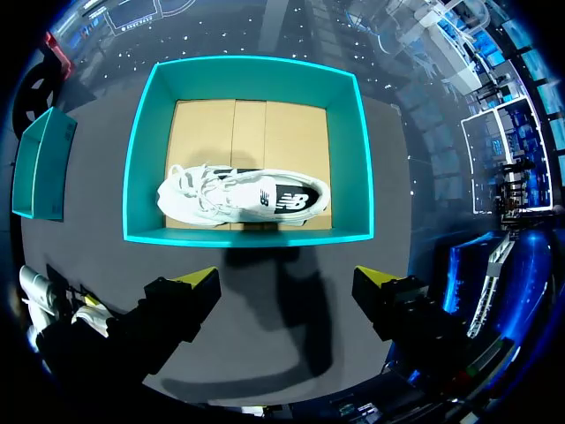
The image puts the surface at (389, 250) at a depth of 17 inches.
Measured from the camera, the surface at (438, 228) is 47 inches away.
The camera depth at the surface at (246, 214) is 11 inches.
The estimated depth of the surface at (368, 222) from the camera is 11 inches.
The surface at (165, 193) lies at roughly 10 inches from the camera.
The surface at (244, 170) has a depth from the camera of 12 inches.
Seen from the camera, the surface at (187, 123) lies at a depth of 13 inches.
